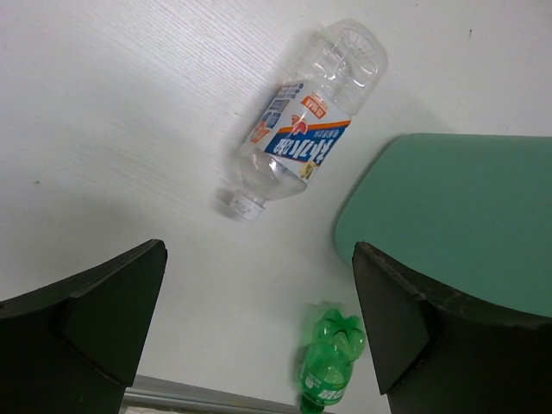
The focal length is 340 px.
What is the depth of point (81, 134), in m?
0.283
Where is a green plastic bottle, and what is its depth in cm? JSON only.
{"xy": [338, 344], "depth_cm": 38.4}
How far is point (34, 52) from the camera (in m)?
0.257
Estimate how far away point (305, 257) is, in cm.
40.4
